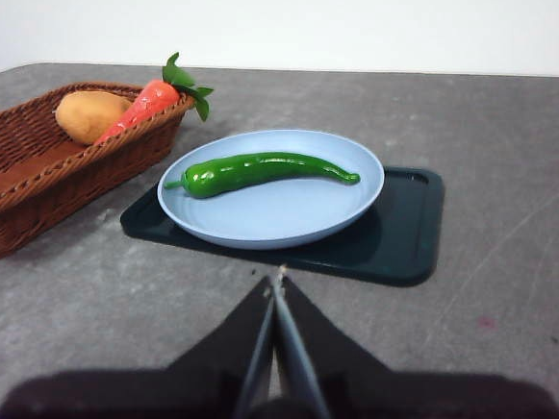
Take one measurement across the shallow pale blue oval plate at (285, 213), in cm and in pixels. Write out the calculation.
True size ≈ 18.9 cm
Opposite edges: (159, 202), (382, 177)
Size in pixels = √((382 - 159)² + (202 - 177)²) = 224 px
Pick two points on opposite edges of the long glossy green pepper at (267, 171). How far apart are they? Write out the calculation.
True size ≈ 14.5 cm
Opposite edges: (180, 179), (336, 165)
Size in pixels = √((336 - 180)² + (179 - 165)²) = 157 px
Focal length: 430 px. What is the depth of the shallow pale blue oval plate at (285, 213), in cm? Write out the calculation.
Depth = focal length · true size / size in pixels = 430 · 18.9 / 224 = 36.3 cm
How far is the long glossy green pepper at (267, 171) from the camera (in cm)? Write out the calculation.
Depth = focal length · true size / size in pixels = 430 · 14.5 / 157 = 39.7 cm
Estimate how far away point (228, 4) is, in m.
0.744
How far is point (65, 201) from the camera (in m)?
0.387
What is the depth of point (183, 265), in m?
0.337
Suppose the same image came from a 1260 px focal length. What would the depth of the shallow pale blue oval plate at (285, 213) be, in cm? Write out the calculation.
Depth = focal length · true size / size in pixels = 1260 · 18.9 / 224 = 106.3 cm
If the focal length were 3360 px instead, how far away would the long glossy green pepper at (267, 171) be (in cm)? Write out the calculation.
Depth = focal length · true size / size in pixels = 3360 · 14.5 / 157 = 310.3 cm
